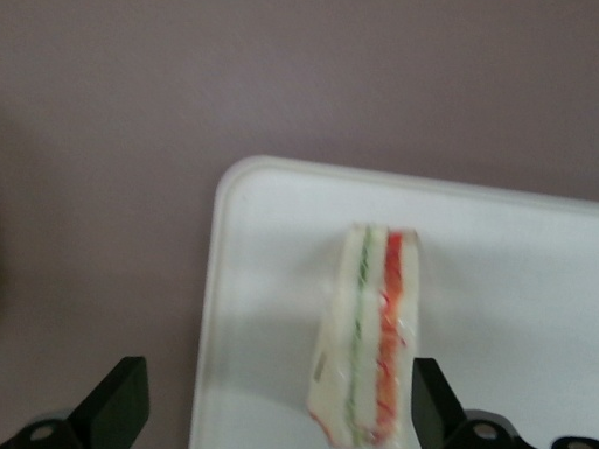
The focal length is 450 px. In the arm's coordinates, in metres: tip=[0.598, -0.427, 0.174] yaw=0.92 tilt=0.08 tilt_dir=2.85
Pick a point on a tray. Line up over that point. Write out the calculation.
Tray: pixel (548, 318)
Going straight down, the gripper lands at: (306, 270)
Offset right in the picture ≈ 0.177 m
Offset up in the picture ≈ -0.038 m
Picture right, in the arm's axes = (cos(yaw), sin(yaw)) = (cos(0.92), sin(0.92)) = (0.606, 0.796)
Picture up, in the arm's axes = (-sin(yaw), cos(yaw)) = (-0.796, 0.606)
Move = offset right × picture right + offset up × picture up = 0.177 × (0.606, 0.796) + (-0.038) × (-0.796, 0.606) = (0.138, 0.118) m
New position = tip + move = (0.598, -0.427) + (0.138, 0.118) = (0.736, -0.309) m
Distance to move = √(0.138² + 0.118²) = 0.182 m
Already lined up (within 0.02 m)? 0.182 ≥ 0.02, so no
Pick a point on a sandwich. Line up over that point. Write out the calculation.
Sandwich: pixel (370, 343)
Going straight down, the gripper lands at: (306, 270)
Offset right in the picture ≈ 0.042 m
Offset up in the picture ≈ -0.033 m
Picture right, in the arm's axes = (cos(yaw), sin(yaw)) = (cos(0.92), sin(0.92)) = (0.606, 0.796)
Picture up, in the arm's axes = (-sin(yaw), cos(yaw)) = (-0.796, 0.606)
Move = offset right × picture right + offset up × picture up = 0.042 × (0.606, 0.796) + (-0.033) × (-0.796, 0.606) = (0.052, 0.013) m
New position = tip + move = (0.598, -0.427) + (0.052, 0.013) = (0.650, -0.414) m
Distance to move = √(0.052² + 0.013²) = 0.054 m
Already lined up (within 0.02 m)? 0.054 ≥ 0.02, so no
